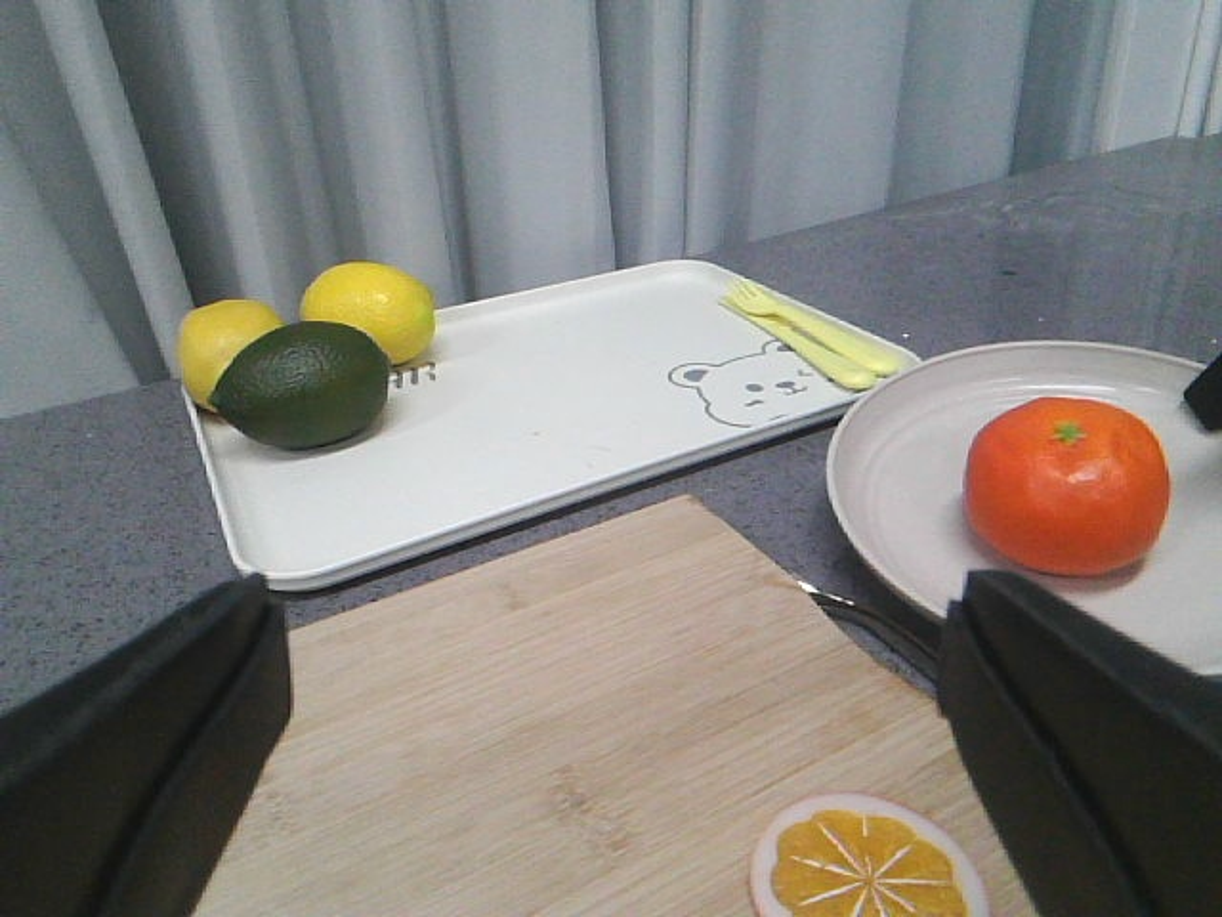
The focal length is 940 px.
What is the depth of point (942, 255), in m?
0.740
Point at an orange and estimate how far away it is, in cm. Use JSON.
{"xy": [1066, 478], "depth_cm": 36.1}
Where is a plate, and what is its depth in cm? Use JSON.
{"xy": [898, 457], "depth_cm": 44.9}
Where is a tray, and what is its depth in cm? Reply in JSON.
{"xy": [566, 392], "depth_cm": 53.2}
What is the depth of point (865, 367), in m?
0.541
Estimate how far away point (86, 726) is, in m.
0.071
